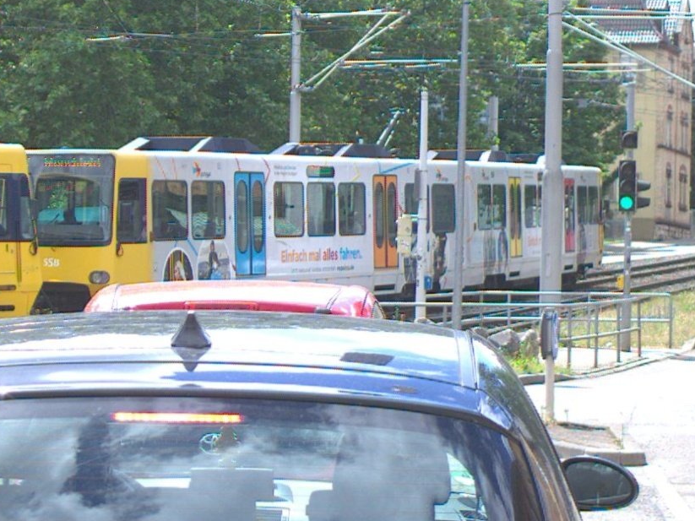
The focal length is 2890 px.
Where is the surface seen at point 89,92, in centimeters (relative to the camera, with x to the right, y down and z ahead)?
(-629, -407, 7043)

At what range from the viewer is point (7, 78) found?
234 feet

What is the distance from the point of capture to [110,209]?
2145 inches

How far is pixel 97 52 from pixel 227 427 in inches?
2604

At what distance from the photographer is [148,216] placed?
5266cm

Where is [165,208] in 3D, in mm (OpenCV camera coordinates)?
(-3328, -932, 52758)

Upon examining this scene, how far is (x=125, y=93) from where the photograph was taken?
237 feet

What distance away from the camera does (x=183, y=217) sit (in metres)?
53.8

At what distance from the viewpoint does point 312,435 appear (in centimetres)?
465

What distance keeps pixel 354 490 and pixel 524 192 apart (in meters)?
67.0

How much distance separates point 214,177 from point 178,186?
161 centimetres

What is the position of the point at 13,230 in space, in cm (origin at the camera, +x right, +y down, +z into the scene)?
(-576, -53, 4984)

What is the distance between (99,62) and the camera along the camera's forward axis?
232 ft

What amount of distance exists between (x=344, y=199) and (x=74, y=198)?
11095mm

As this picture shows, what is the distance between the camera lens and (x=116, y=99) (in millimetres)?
72530

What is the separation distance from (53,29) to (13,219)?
76.1 ft

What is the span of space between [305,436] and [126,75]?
67.5 m

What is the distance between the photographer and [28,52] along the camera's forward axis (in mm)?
78742
